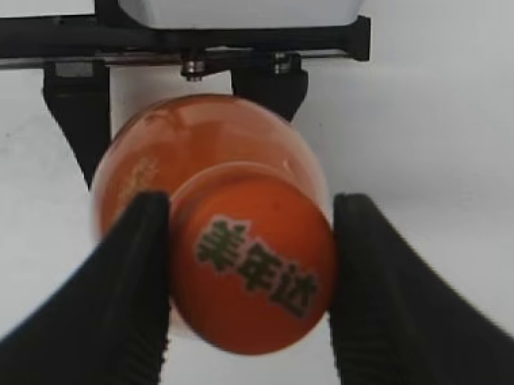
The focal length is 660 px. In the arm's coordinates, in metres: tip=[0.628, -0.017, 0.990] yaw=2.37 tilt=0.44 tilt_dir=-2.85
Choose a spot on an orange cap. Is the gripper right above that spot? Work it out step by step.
Orange cap: pixel (253, 276)
Going straight down, the gripper lands at: (253, 250)
Offset right in the image ≈ -0.004 m
Offset up in the image ≈ -0.001 m
Image right, in the arm's axes = (cos(yaw), sin(yaw)) = (cos(2.37), sin(2.37)) = (-0.717, 0.697)
Image up, in the arm's axes = (-sin(yaw), cos(yaw)) = (-0.697, -0.717)
Move = offset right × image right + offset up × image up = -0.004 × (-0.717, 0.697) + (-0.001) × (-0.697, -0.717) = (0.004, -0.002) m
New position = tip + move = (0.628, -0.017) + (0.004, -0.002) = (0.632, -0.019) m
Length of the move = √(0.004² + (-0.002)²) = 0.004 m
Lined up (within 0.02 m)? 0.004 < 0.02, so yes
